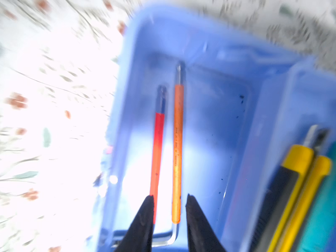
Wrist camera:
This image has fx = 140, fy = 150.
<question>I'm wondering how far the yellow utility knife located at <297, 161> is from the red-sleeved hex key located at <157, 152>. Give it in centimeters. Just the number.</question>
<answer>12.7</answer>
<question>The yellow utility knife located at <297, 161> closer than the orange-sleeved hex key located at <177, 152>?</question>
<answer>Yes</answer>
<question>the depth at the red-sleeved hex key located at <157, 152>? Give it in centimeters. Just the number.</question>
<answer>16.9</answer>
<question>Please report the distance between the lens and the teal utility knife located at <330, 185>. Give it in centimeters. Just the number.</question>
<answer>10.4</answer>
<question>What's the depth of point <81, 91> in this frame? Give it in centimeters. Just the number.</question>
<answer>15.5</answer>
